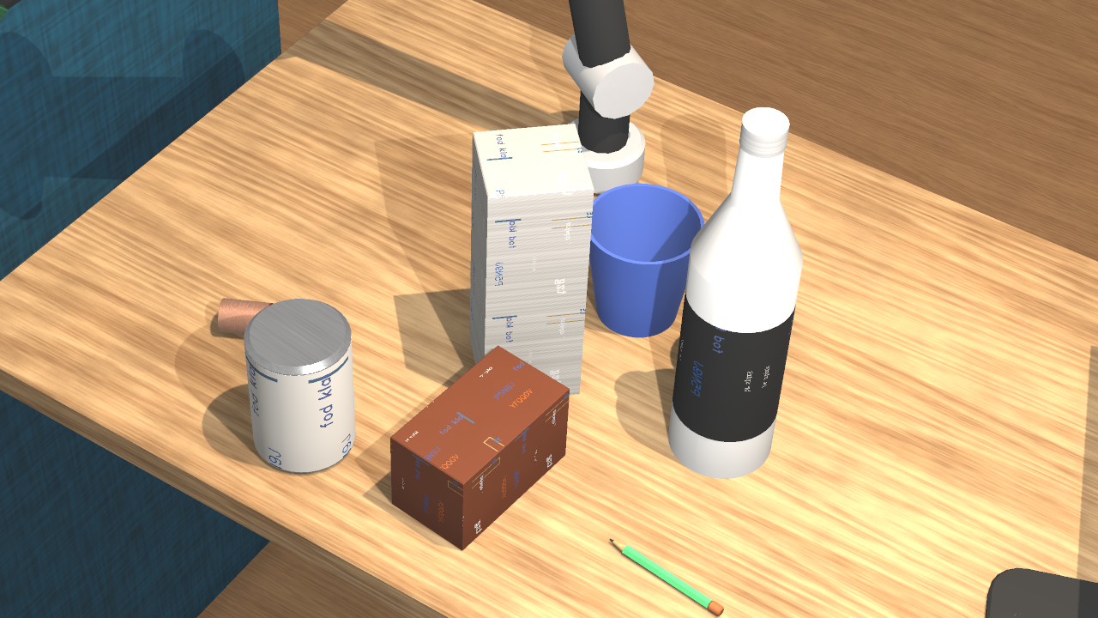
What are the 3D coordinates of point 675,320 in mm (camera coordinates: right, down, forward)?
(99, 9, 1574)

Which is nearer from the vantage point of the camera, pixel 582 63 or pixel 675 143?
pixel 582 63

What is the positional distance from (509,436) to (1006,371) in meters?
0.41

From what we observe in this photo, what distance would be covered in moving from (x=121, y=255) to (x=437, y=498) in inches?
15.02

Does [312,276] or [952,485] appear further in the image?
[312,276]

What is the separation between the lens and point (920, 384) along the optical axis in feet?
5.03

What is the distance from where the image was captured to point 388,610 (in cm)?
245.7

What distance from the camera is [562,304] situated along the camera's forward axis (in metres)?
1.44

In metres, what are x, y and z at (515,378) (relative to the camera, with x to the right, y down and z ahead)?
(-0.024, 0.049, 1.424)

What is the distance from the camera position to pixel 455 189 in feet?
5.49

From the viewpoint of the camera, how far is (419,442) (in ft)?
4.52

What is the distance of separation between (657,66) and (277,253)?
171.2 centimetres

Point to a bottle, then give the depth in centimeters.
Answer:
[738,314], 134.3 centimeters

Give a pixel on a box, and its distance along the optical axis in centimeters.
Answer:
[531,247], 139.9 centimeters

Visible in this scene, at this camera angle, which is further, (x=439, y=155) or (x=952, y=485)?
(x=439, y=155)

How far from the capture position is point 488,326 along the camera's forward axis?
144.6 cm

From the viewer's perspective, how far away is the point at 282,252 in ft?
5.29

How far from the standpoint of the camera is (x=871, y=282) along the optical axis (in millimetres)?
1612

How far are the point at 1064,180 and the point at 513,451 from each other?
6.209 feet
